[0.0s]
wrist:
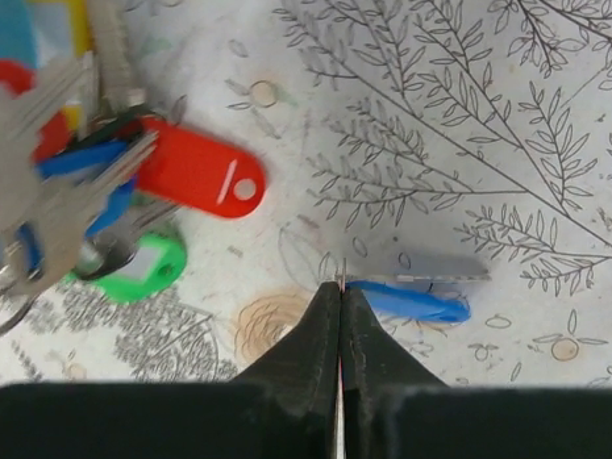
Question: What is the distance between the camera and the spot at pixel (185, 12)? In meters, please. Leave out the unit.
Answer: 0.150

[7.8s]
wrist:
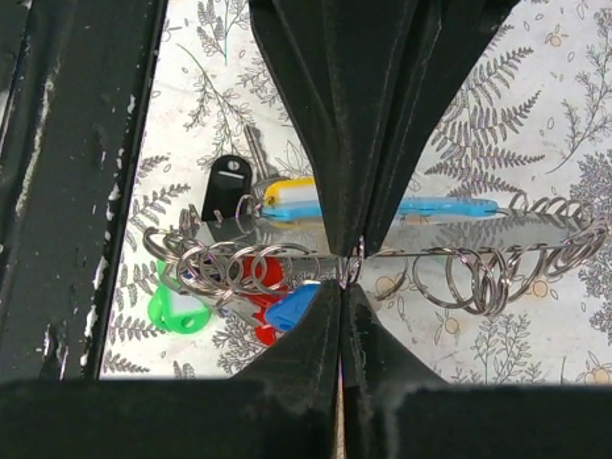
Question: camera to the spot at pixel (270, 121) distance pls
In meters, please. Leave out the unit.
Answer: 0.289

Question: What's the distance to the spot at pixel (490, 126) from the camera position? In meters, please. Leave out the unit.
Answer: 0.303

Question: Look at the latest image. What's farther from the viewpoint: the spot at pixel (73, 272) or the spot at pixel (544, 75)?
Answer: spot at pixel (544, 75)

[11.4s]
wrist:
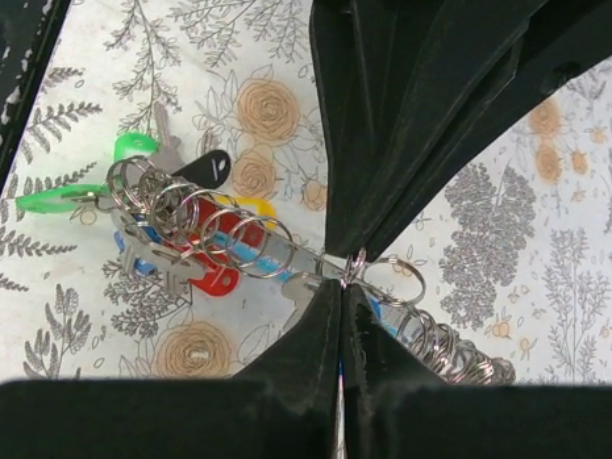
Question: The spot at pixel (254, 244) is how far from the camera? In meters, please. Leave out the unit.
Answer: 0.183

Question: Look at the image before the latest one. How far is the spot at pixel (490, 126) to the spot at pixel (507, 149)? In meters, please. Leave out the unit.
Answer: 0.017

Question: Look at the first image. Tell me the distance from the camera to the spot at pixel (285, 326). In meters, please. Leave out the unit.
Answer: 0.187

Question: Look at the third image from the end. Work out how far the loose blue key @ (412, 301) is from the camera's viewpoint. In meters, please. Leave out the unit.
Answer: 0.169

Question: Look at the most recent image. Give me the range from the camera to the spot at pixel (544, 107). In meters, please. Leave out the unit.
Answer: 0.404

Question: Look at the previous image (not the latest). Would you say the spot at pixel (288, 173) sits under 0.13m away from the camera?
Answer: no

